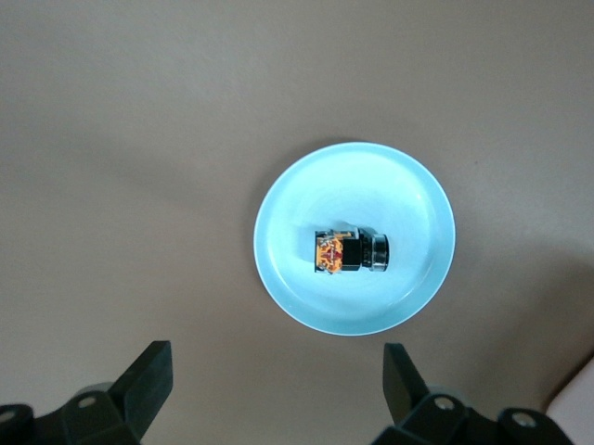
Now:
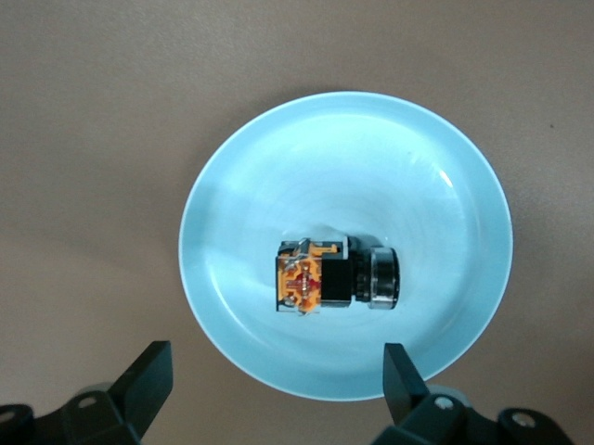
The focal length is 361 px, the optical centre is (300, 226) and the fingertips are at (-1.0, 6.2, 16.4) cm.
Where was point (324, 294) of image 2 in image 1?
[343, 261]
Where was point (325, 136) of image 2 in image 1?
[344, 167]
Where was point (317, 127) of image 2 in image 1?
[339, 162]
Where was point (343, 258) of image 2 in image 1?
[356, 238]
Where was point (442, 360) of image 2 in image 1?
[413, 308]
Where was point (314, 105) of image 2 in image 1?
[338, 149]
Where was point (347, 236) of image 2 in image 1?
[357, 227]
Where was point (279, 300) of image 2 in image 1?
[316, 265]
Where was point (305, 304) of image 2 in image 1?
[332, 268]
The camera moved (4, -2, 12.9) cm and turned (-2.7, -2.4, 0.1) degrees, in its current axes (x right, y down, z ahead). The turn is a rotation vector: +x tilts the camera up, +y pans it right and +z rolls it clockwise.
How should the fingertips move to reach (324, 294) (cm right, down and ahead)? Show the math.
In image 1: (343, 261)
Lens distortion: small
Without the rotation = (343, 261) rotated by (2.7, 2.4, -0.1) degrees = (358, 244)
Shift in y = 244 − 294 = -50 px
Pixels from centre = 244 − 226 = 18 px
Depth = (focal length × move down − pixels from centre × move ahead) / shift = (361 × (-2) − 18 × 12.9) / (-50) = (-722 − 232.2) / (-50) = -954.2 / (-50) = 19.1 cm
Right of the camera = (x − centre x) × depth / focal length = (324 − 300) × 19.1 / 361 = 1.3 cm
Down from the camera = (y − centre y) × depth / focal length = (294 − 226) × 19.1 / 361 = 3.6 cm
Offset = (right, down, depth) − fingertips = (1.3, 3.6, 19.1) − (-1.0, 6.2, 16.4) = (2.3, -2.6, 2.7) cm
Between the fingers? no
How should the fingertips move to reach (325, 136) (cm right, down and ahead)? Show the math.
In image 1: (344, 167)
Lens distortion: small
Without the rotation = (344, 167) rotated by (2.7, 2.4, -0.1) degrees = (360, 149)
Shift in x = 360 − 325 = 35 px
Pixels from centre = 360 − 300 = 60 px
Depth = (focal length × move right − pixels from centre × move ahead) / shift = (361 × 4 − 60 × 12.9) / 35 = (1444 − 774) / 35 = 670 / 35 = 19.1 cm
Right of the camera = (x − centre x) × depth / focal length = (325 − 300) × 19.1 / 361 = 1.3 cm
Down from the camera = (y − centre y) × depth / focal length = (136 − 226) × 19.1 / 361 = -4.8 cm
Offset = (right, down, depth) − fingertips = (1.3, -4.8, 19.1) − (-1.0, 6.2, 16.4) = (2.3, -11.0, 2.7) cm
Between the fingers? no
